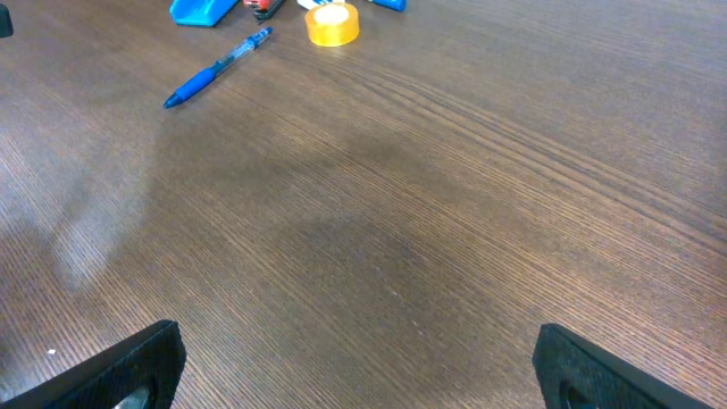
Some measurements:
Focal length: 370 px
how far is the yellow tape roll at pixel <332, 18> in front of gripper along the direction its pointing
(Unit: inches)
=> 13.6
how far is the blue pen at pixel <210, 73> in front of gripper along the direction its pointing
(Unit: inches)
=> 11.8
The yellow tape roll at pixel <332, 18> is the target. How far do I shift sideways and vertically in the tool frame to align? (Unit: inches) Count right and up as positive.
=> (-1.2, +3.4)
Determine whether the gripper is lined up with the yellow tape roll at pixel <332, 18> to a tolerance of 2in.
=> No.
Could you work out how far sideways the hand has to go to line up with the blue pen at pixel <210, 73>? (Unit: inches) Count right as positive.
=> -5.7
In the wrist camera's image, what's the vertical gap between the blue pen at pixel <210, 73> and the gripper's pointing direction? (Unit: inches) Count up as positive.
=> +1.5
